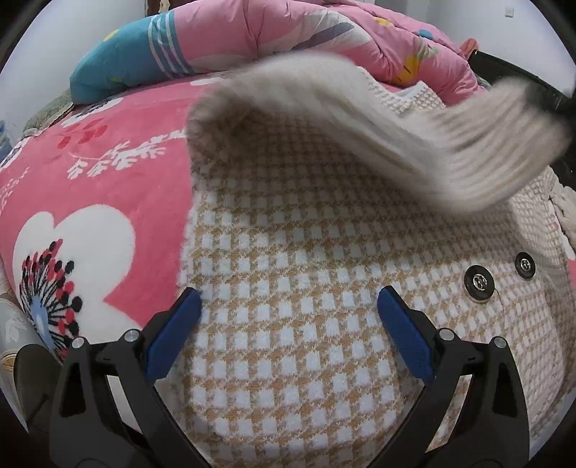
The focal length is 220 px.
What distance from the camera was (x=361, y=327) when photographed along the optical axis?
0.10 m

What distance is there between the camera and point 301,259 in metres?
0.12

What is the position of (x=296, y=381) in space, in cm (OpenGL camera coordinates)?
(0.3, -6.7, -8.1)

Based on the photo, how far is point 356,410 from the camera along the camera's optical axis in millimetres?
71

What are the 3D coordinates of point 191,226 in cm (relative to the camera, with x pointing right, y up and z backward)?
(-5.8, 0.2, -12.3)

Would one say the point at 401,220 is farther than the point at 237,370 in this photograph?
Yes

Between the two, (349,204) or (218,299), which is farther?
(349,204)

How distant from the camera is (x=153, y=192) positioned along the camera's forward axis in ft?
0.48

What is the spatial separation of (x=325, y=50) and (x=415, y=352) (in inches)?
26.27

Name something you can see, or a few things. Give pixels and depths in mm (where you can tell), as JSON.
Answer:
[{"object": "rolled quilt", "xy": [288, 32]}, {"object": "coat", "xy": [305, 324], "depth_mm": 97}, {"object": "sleeve", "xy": [378, 133]}]

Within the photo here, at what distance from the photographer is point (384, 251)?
0.12 metres

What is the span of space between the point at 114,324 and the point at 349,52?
0.70 metres

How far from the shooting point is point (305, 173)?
156 millimetres

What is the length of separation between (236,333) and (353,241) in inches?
3.23

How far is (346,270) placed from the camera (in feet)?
0.38

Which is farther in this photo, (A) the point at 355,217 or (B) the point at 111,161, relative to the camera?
(B) the point at 111,161

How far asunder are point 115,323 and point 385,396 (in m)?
0.15

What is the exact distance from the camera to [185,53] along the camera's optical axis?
37.6 centimetres
